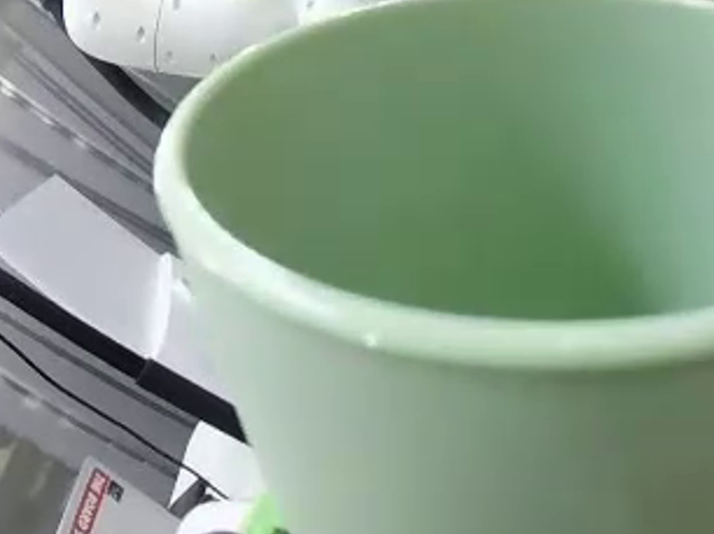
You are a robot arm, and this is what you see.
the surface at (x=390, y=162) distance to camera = 13.0 cm
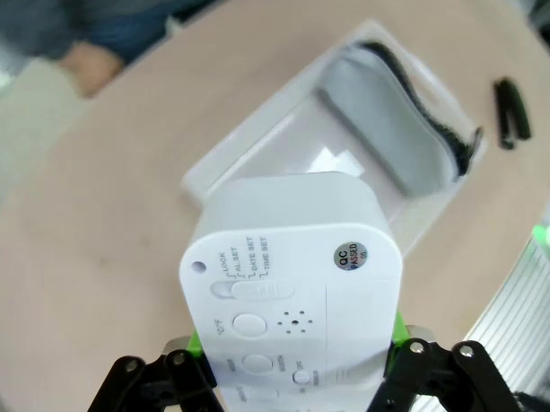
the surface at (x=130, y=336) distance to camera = 34.2 cm
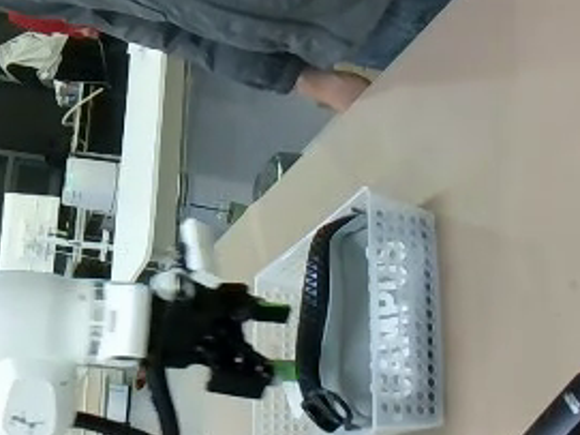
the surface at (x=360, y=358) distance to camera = 65.2 cm
